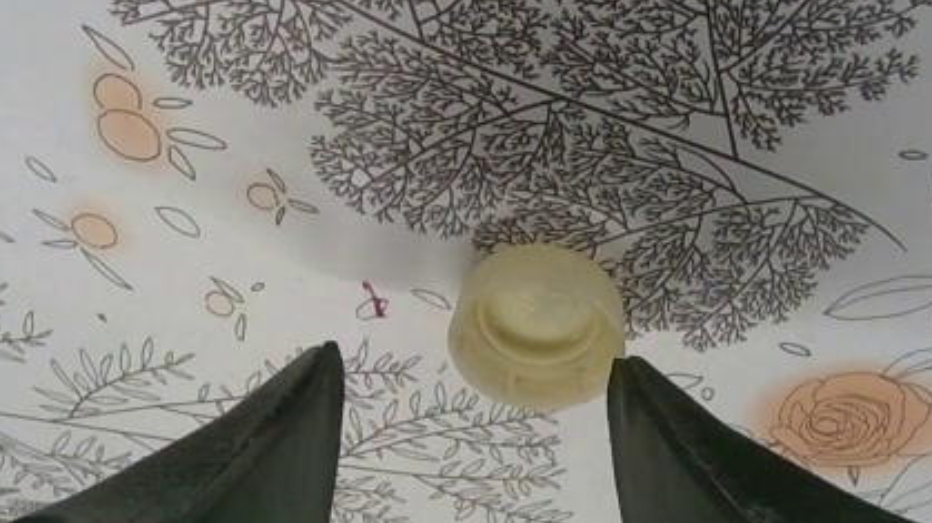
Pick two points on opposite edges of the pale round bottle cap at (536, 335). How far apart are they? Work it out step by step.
Physical size: about 3.0 cm
Edge pixels: (514, 405), (566, 248)
Size in the image = sqrt((566 - 514)^2 + (405 - 248)^2) = 165 px
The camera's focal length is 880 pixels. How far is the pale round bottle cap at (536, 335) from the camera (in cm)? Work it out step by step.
Depth = focal length * physical size / size in the image = 880 * 3.0 / 165 = 16.0 cm
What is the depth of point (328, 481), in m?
0.136
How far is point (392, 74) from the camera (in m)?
0.136
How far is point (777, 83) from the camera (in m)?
0.129
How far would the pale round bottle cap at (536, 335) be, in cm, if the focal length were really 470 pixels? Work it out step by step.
Depth = focal length * physical size / size in the image = 470 * 3.0 / 165 = 8.5 cm
